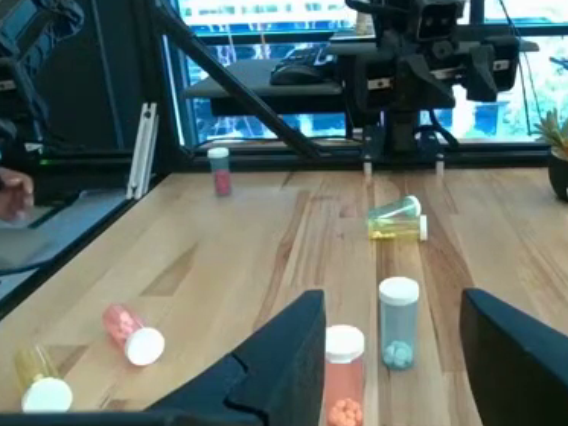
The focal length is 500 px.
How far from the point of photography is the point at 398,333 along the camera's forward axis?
12.89 inches

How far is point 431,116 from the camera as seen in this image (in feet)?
2.431

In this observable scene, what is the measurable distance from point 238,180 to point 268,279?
30.8 cm

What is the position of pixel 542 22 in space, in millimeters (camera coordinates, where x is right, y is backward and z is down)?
(1633, -2931, -1212)

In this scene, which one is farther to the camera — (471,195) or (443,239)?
(471,195)

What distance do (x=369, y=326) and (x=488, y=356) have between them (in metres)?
0.312

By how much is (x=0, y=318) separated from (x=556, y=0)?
3.428 meters

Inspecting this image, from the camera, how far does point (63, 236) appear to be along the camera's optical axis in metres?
0.603

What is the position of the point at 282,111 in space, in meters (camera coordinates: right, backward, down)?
(0.002, -1.135, -0.229)

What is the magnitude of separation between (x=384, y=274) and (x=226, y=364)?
0.403 meters

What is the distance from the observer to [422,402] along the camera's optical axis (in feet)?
1.014

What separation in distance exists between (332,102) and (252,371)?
1.073 m

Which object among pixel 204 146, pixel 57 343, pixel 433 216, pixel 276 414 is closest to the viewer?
pixel 276 414

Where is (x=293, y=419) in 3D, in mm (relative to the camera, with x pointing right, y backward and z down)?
(2, -72, 30)

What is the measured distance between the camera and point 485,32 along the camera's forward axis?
56.1 centimetres

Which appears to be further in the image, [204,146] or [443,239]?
[204,146]

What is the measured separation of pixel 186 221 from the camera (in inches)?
24.34

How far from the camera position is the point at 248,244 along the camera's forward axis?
545 millimetres

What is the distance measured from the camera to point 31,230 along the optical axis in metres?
0.632

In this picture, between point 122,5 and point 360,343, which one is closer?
point 360,343

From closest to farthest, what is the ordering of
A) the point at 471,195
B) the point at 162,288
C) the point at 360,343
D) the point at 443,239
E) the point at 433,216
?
the point at 360,343 < the point at 162,288 < the point at 443,239 < the point at 433,216 < the point at 471,195

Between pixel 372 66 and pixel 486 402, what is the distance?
18.70 inches

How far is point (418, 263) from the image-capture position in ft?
1.550
